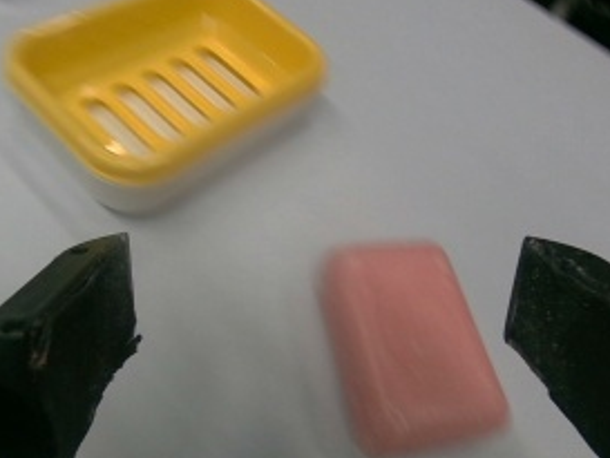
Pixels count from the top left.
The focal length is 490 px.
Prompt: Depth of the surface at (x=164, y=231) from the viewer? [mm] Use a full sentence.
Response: The surface at (x=164, y=231) lies at roughly 207 mm from the camera.

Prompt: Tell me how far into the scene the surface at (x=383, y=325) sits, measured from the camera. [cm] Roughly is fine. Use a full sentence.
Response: From where the picture was taken, the surface at (x=383, y=325) is about 18 cm away.

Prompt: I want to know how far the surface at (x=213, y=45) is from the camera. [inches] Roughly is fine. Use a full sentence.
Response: The distance between the lens and the surface at (x=213, y=45) is 10 in.

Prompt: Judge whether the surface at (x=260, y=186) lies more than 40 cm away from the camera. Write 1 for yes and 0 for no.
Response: 0

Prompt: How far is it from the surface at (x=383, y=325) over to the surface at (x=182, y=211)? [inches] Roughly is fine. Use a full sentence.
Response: The actual distance between the surface at (x=383, y=325) and the surface at (x=182, y=211) is close to 4 in.

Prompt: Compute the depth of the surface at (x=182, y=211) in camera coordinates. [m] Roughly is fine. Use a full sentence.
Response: The surface at (x=182, y=211) has a depth from the camera of 0.22 m.

